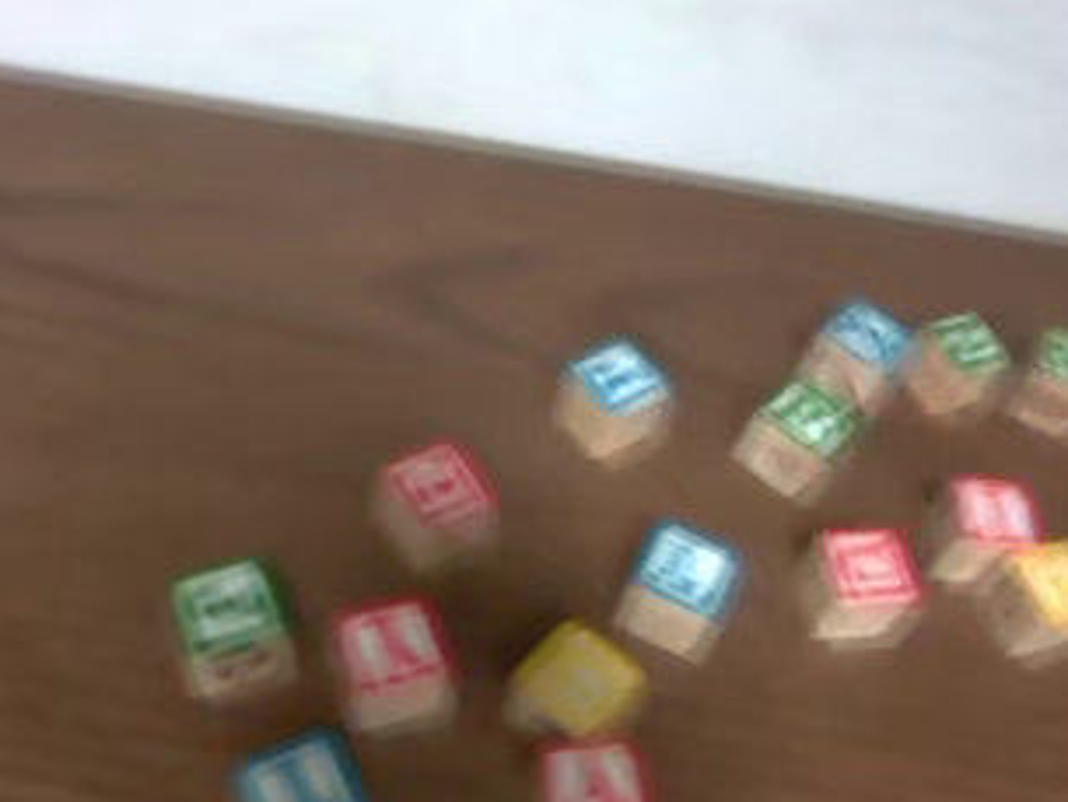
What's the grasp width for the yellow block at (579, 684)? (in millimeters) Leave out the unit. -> 36
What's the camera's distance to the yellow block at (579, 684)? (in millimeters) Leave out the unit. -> 365
